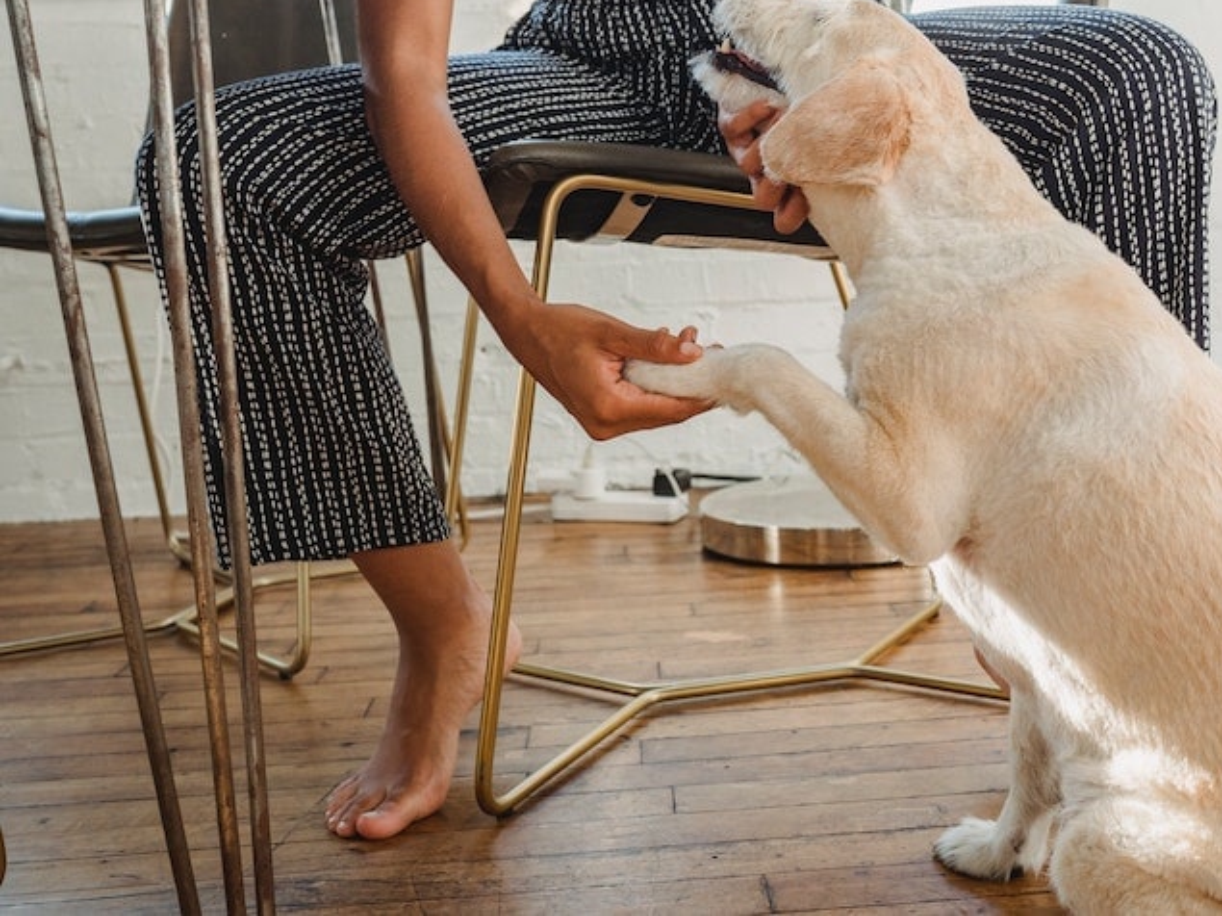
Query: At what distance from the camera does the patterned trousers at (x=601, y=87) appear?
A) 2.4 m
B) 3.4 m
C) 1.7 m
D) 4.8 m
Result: C
